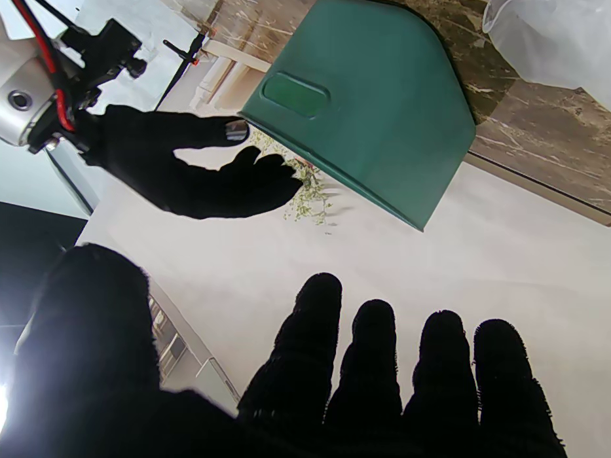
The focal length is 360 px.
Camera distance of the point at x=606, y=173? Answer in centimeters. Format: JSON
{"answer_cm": 32.9}
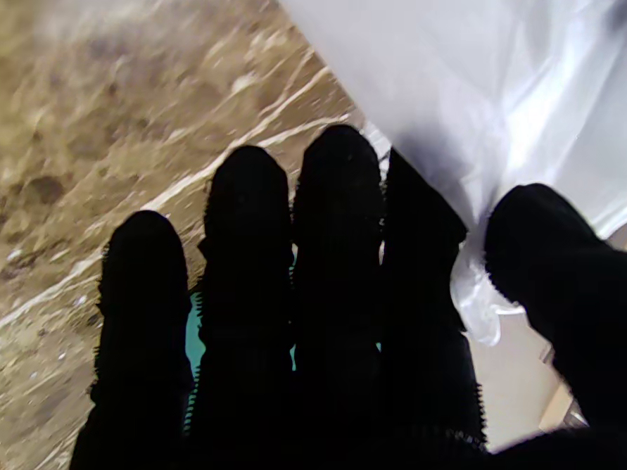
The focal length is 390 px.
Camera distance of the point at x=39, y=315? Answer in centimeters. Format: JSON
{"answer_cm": 16.6}
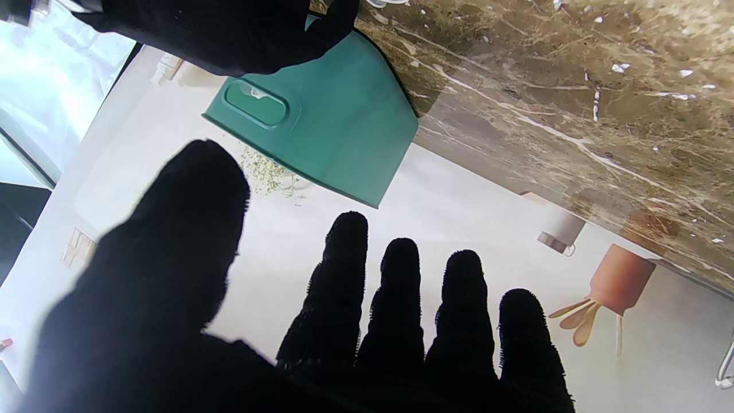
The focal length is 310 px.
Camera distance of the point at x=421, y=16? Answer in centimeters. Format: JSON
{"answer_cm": 22.3}
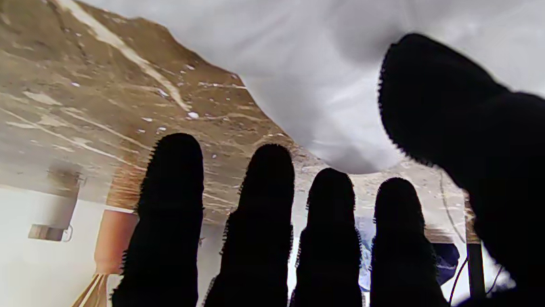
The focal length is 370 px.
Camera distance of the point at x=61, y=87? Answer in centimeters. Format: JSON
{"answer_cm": 16.3}
